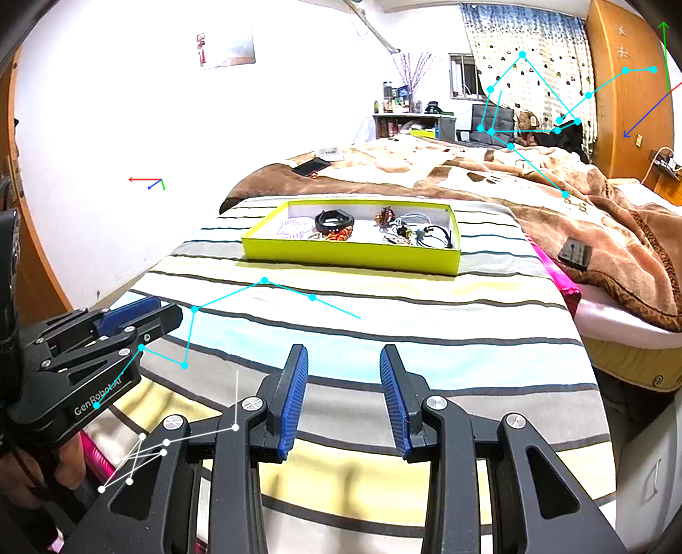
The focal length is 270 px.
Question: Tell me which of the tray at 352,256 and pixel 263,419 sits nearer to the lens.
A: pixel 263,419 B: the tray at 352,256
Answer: A

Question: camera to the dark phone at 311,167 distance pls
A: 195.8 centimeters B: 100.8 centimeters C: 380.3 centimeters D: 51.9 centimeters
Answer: B

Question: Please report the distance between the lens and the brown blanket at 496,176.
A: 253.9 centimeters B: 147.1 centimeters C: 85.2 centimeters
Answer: C

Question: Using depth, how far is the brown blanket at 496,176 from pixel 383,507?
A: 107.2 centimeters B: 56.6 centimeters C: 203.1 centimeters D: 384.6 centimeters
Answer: A

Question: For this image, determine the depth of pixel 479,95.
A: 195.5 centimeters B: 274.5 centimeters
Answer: A

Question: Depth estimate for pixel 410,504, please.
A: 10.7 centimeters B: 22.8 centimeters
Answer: A

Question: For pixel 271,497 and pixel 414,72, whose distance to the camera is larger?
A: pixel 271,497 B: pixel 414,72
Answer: B

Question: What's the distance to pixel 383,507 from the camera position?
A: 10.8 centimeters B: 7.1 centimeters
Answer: A

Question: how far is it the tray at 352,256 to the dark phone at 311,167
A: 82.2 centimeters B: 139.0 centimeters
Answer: A

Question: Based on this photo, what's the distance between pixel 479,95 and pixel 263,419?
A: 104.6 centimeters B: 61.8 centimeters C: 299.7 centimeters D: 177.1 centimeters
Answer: C

